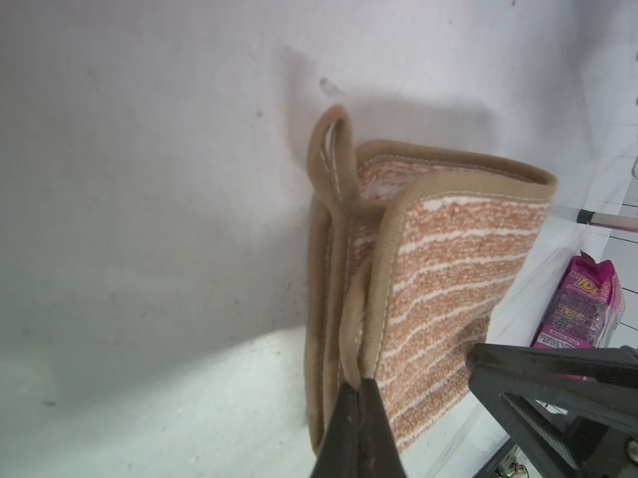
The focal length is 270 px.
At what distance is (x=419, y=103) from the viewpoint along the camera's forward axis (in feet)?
0.338

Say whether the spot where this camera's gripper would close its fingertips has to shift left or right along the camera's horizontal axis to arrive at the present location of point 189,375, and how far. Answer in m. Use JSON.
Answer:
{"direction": "left", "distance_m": 0.050}

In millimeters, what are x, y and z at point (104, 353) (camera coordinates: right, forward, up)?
(-56, 76, -29)

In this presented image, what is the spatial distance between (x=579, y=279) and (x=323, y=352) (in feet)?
1.266

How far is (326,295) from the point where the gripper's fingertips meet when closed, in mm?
31

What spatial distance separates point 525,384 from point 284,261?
0.134 meters

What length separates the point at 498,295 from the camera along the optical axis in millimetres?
152

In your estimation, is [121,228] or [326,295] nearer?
[121,228]

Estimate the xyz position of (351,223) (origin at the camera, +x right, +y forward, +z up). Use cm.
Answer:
(1.2, 9.2, 0.5)

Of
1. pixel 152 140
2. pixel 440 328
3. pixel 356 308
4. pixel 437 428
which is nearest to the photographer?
pixel 152 140

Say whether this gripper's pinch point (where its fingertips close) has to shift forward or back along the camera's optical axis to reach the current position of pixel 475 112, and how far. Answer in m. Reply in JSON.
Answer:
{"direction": "forward", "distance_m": 0.030}

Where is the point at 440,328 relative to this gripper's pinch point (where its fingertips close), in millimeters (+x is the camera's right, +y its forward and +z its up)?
(49, 26, 11)

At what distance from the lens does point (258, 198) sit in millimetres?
83

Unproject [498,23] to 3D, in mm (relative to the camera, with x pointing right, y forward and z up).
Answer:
(83, 116, 93)

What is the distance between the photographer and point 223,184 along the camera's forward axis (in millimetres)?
77

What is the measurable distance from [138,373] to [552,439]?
179 mm

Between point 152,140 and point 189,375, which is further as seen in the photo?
point 189,375

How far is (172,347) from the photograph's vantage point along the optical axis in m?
0.085

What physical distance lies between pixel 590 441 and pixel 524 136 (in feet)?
0.522

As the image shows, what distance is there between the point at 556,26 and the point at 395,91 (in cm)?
14.1

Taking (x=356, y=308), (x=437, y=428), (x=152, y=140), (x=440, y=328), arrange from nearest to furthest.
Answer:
1. (x=152, y=140)
2. (x=356, y=308)
3. (x=440, y=328)
4. (x=437, y=428)

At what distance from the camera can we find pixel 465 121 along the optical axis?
0.123m

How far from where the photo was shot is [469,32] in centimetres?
10.7

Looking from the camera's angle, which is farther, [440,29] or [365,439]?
[440,29]

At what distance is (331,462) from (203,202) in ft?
0.224

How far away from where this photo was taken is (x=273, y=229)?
0.090m

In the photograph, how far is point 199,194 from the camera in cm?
7.4
